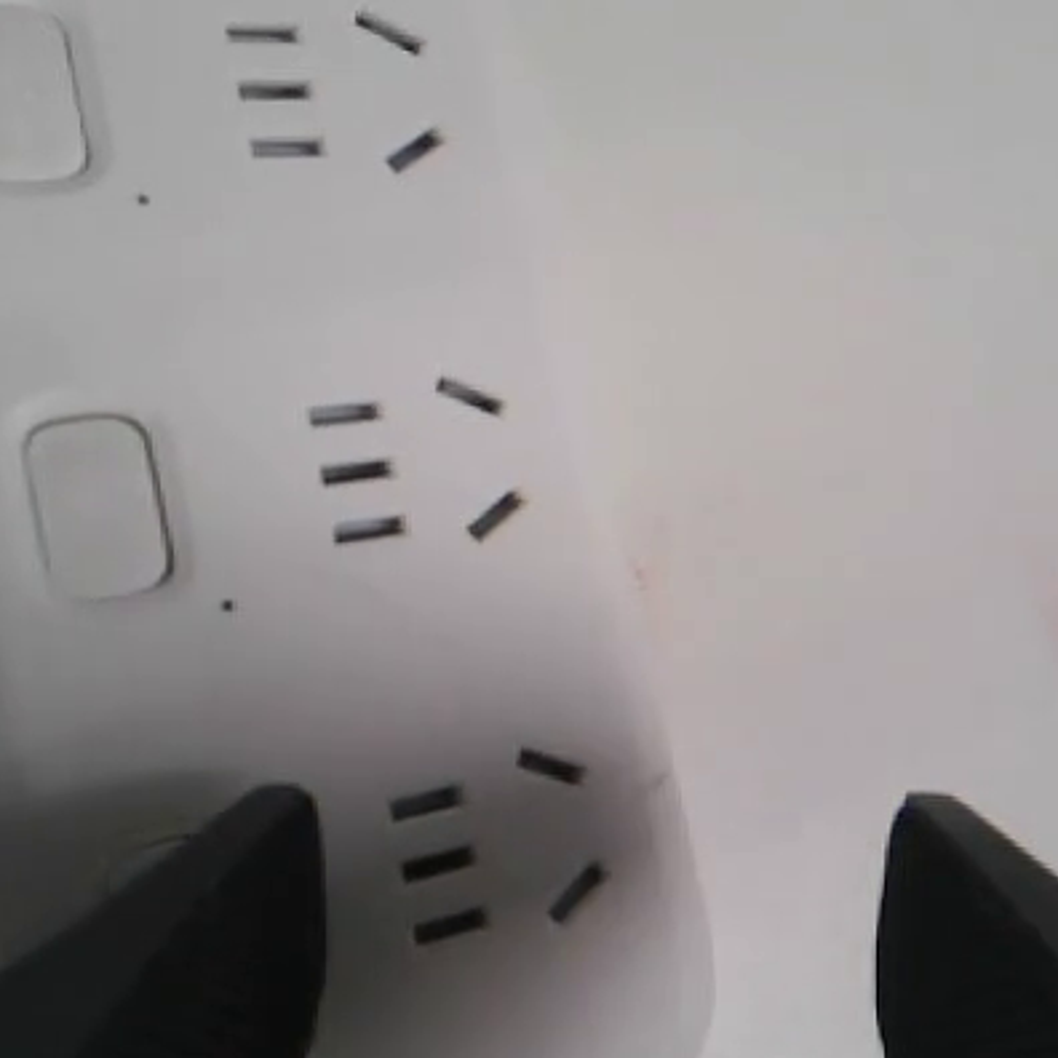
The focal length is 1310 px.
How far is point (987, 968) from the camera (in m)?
0.095
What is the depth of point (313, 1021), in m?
0.119
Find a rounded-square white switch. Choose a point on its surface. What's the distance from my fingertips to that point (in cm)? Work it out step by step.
Where the fingertips would meet: at (602, 955), depth ~ 12.0 cm
Rounded-square white switch: at (92, 466), depth ~ 12.5 cm
Ahead = object depth - fingertip depth = 12.5 - 12.0 = 0.5 cm
Right of the fingertips ~ -4.8 cm
Down from the fingertips ~ -4.5 cm
Total distance = sqrt(ahead**2 + right**2 + down**2) = sqrt(0.5**2 + (-4.8)**2 + (-4.5)**2) = 6.6 cm
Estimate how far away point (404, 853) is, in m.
0.131
